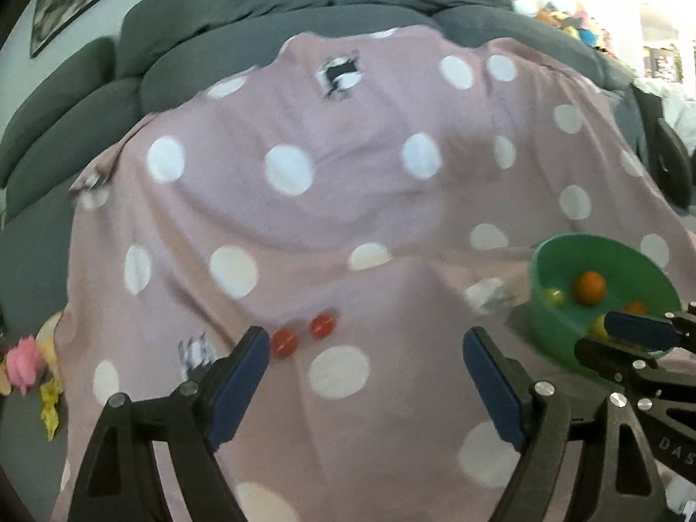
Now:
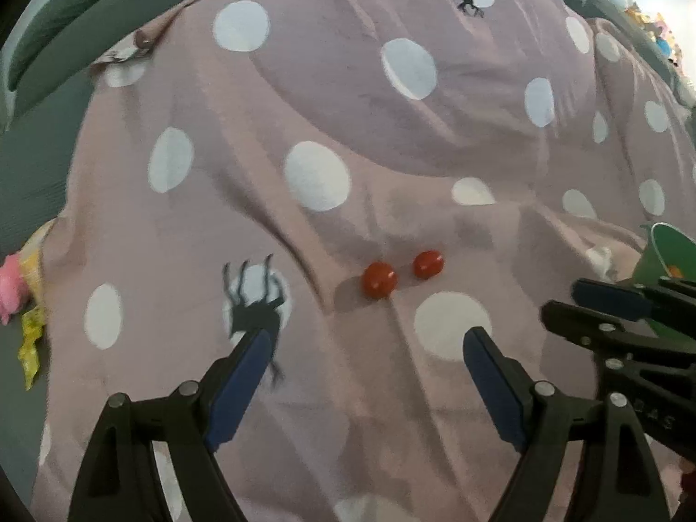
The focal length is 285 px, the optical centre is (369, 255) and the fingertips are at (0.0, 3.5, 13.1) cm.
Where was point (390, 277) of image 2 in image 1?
[290, 340]
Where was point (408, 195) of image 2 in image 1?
[306, 272]
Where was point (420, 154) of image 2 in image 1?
[314, 237]
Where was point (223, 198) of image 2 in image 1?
[172, 296]
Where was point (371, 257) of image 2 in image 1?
[277, 326]
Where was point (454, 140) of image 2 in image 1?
[342, 217]
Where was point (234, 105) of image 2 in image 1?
[171, 225]
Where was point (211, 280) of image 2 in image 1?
[172, 353]
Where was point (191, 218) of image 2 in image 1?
[155, 311]
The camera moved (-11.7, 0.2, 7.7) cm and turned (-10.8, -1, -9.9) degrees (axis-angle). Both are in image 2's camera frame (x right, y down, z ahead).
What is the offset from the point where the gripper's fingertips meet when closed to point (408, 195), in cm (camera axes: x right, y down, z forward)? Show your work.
Same point in image 1: (306, 272)
Lens distortion: small
Corrected for the turn = (306, 272) rotated by (10.8, 1, 9.9) degrees = (313, 208)
Disparity in x = 313 - 408 = -95 px
Pixels from centre = 313 - 369 = -56 px
Depth = (focal length × move right - pixels from centre × move ahead) / disparity = (285 × (-11.7) - (-56) × 7.7) / (-95) = (-3334.5 - (-431.2)) / (-95) = -2903.3 / (-95) = 30.6 cm
Right of the camera = (x - centre x) × depth / focal length = (408 - 369) × 30.6 / 285 = 4.2 cm
Down from the camera = (y - centre y) × depth / focal length = (195 - 255) × 30.6 / 285 = -6.4 cm
Offset = (right, down, depth) - fingertips = (4.2, -6.4, 30.6) - (0.0, 3.5, 13.1) = (4.2, -9.9, 17.5) cm
Between the fingers? no
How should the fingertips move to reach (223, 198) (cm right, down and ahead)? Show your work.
Same point in image 1: (172, 296)
Lens distortion: too large to triangulate
Estimated depth ≈ 22.7 cm
Right of the camera ≈ -13.1 cm
Down from the camera ≈ -5.0 cm
Offset = (right, down, depth) - fingertips = (-13.1, -5.0, 22.7) - (0.0, 3.5, 13.1) = (-13.1, -8.5, 9.6) cm
Between the fingers? no
